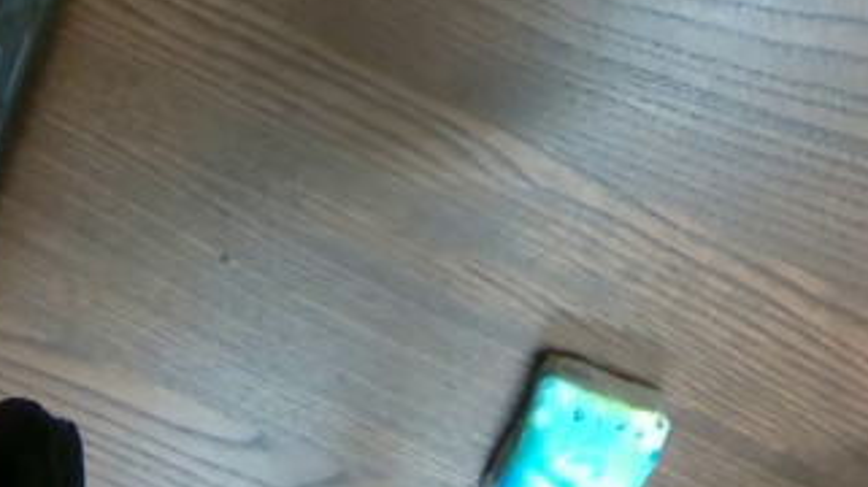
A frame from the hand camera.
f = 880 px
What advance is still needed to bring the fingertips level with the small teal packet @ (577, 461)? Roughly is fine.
Around 18 cm
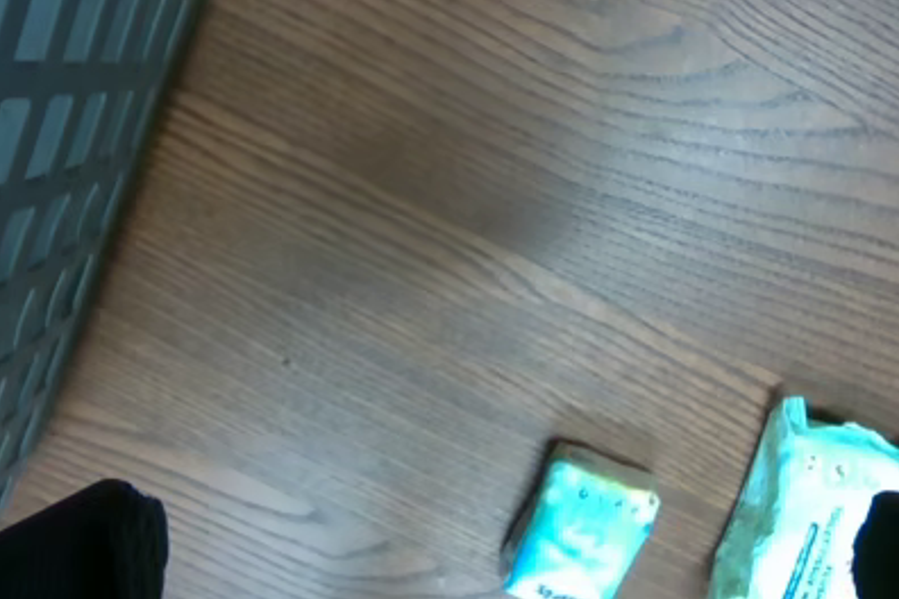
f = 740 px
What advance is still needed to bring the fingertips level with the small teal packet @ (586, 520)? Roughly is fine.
Around 18 cm
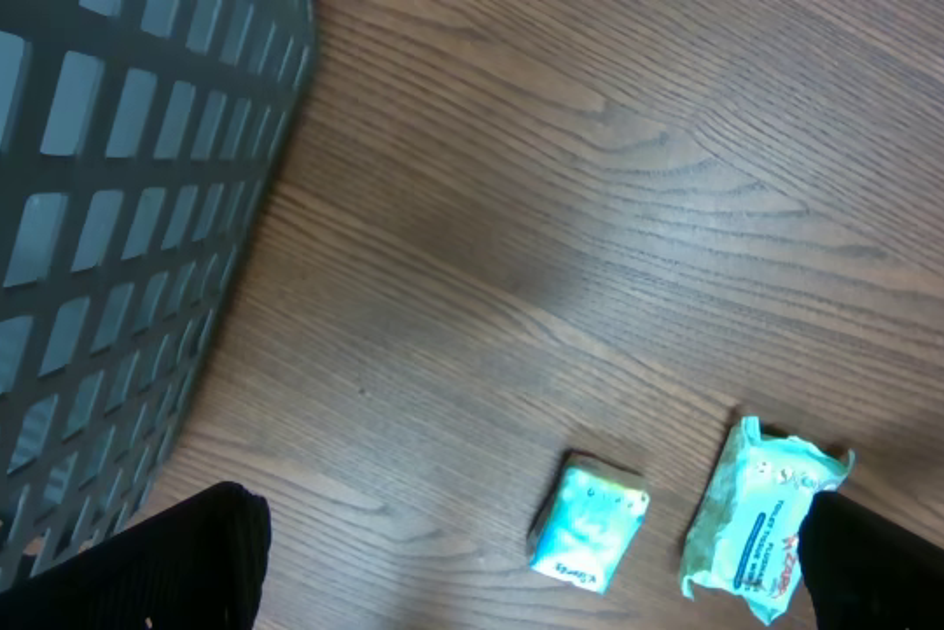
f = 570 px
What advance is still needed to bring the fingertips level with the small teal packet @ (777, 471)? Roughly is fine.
Around 19 cm
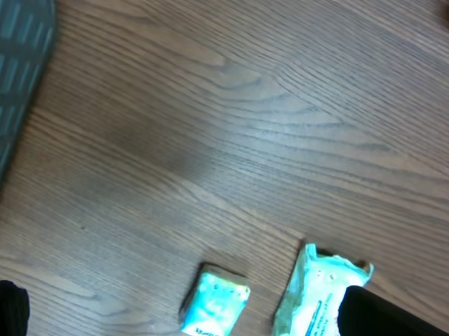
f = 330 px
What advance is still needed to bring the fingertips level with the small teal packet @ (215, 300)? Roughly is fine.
Around 18 cm
